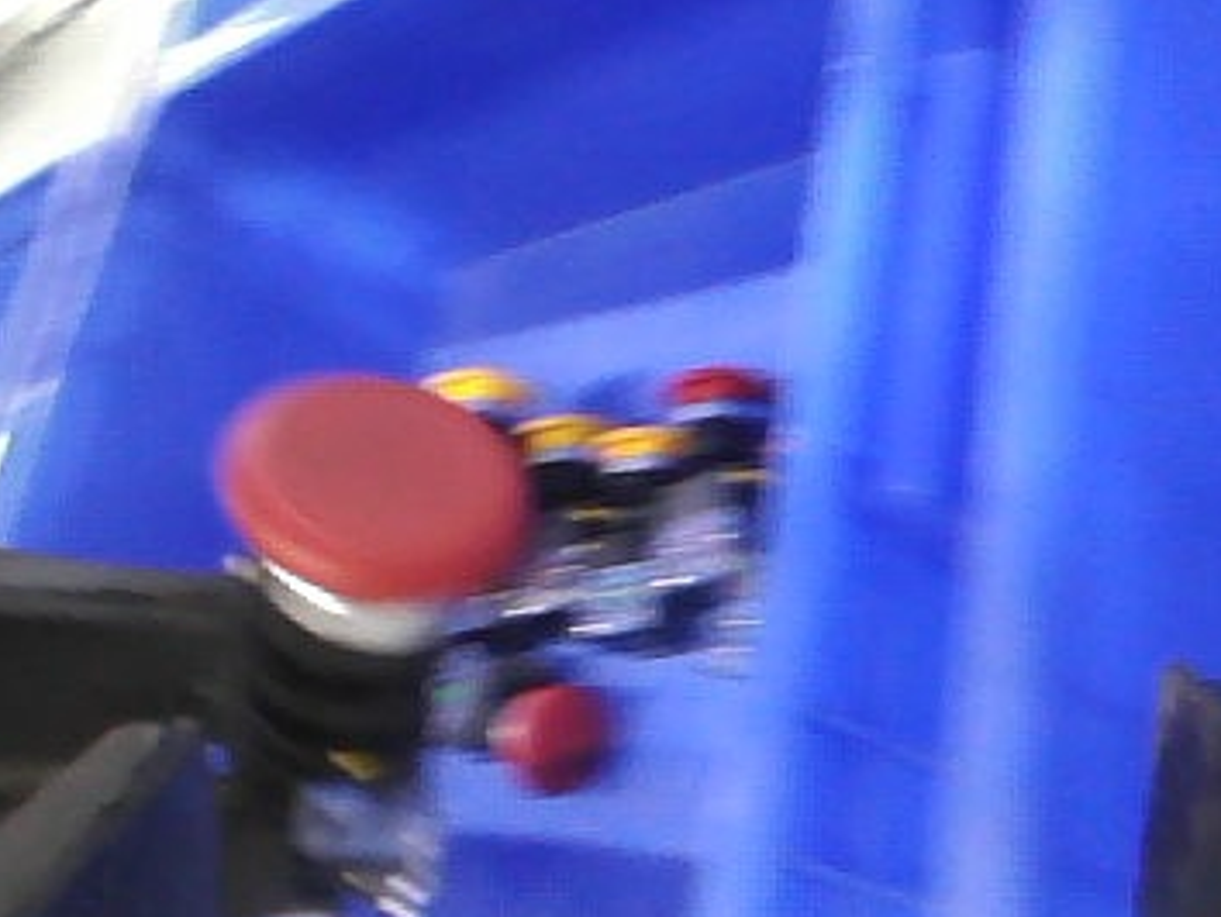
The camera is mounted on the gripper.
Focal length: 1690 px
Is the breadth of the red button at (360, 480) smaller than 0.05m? Yes.
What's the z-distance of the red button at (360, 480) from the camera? ~0.210m.
